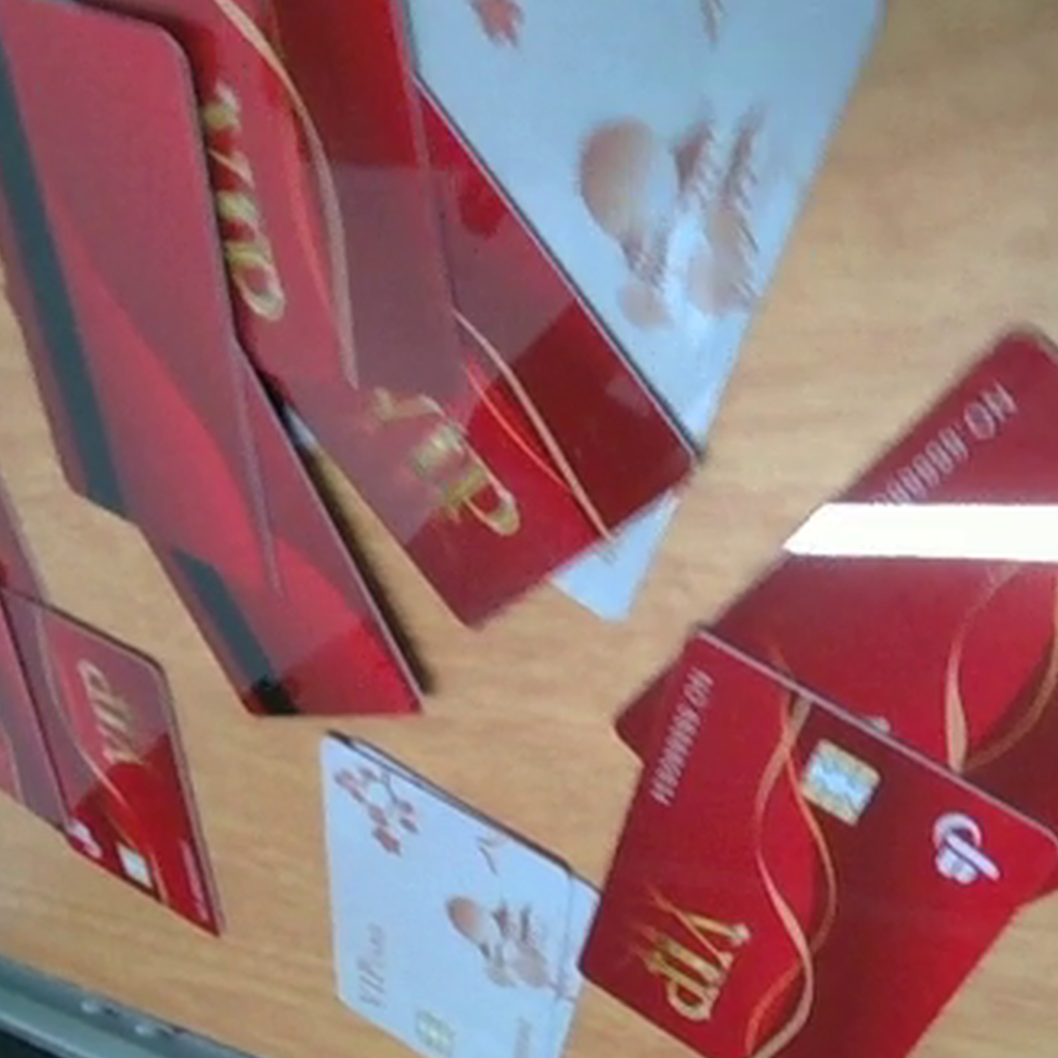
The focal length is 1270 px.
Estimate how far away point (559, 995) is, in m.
0.235
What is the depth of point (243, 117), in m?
0.158
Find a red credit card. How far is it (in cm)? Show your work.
Pixel: (808, 888)
Edges: (633, 801), (951, 991)
Size in pixels = sqrt((951 - 633)^2 + (991 - 801)^2) = 370 px
Actual size: about 5.3 cm
Distance from the camera = focal length * actual size / size in pixels = 1270 * 5.3 / 370 = 18.2 cm
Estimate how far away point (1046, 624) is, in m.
0.138
